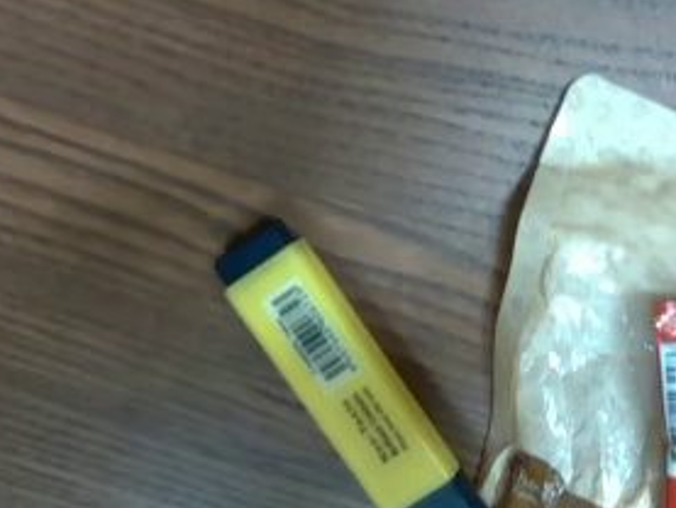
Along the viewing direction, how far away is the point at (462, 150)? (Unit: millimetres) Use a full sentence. In this image, the depth of the point at (462, 150) is roughly 213 mm.
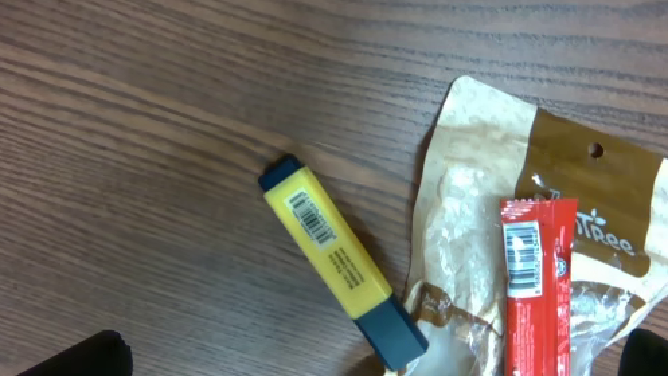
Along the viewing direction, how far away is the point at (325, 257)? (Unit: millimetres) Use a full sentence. In this image, the depth of the point at (325, 257) is roughly 206 mm.
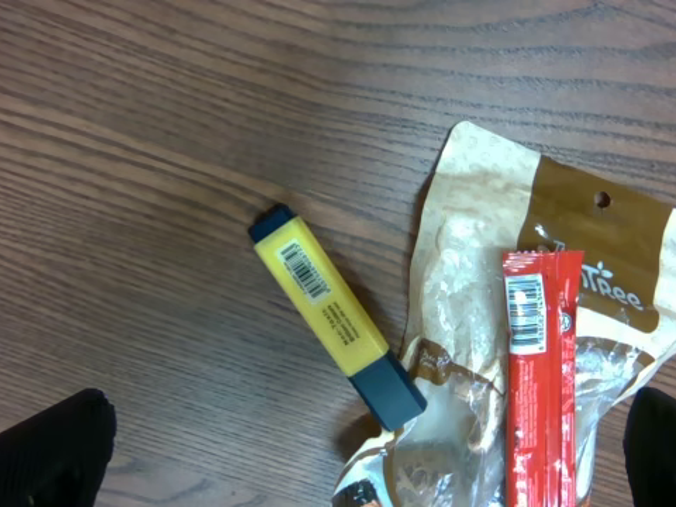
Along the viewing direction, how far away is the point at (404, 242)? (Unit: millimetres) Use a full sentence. In this image, the depth of the point at (404, 242) is roughly 219 mm.
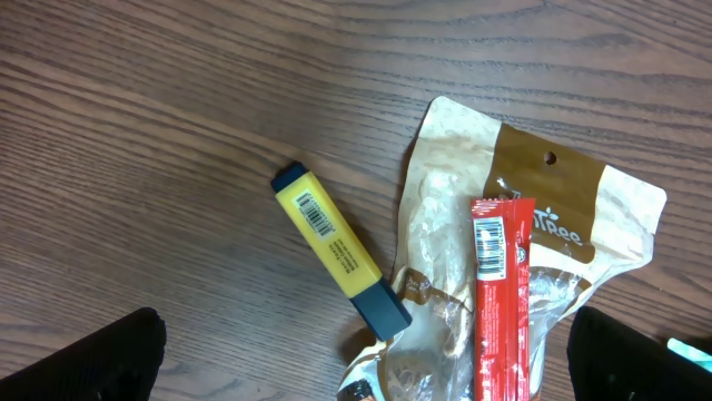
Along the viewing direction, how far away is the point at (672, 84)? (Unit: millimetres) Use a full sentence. In this image, the depth of the point at (672, 84) is roughly 211 mm.
